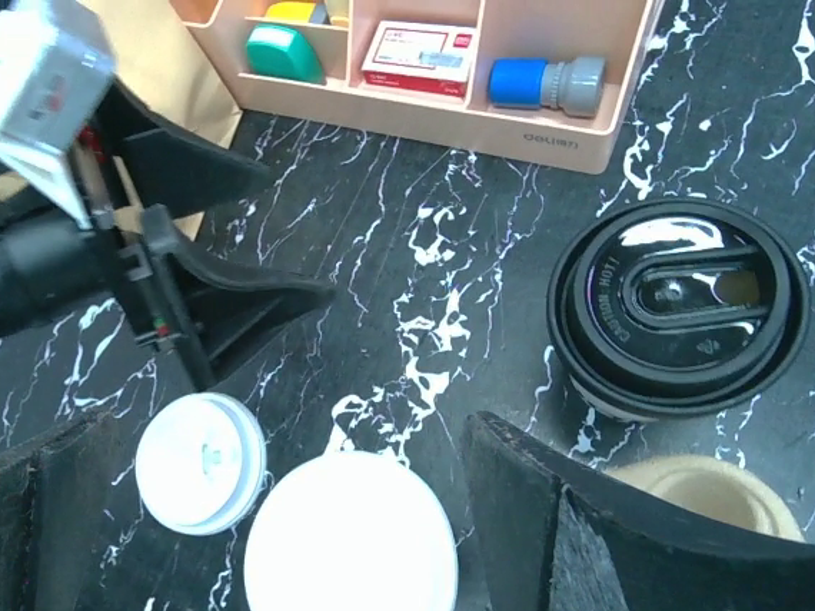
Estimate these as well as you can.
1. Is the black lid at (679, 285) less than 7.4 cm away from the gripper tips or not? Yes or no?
No
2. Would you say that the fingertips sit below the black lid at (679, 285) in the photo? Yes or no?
Yes
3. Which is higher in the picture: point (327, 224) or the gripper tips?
Point (327, 224)
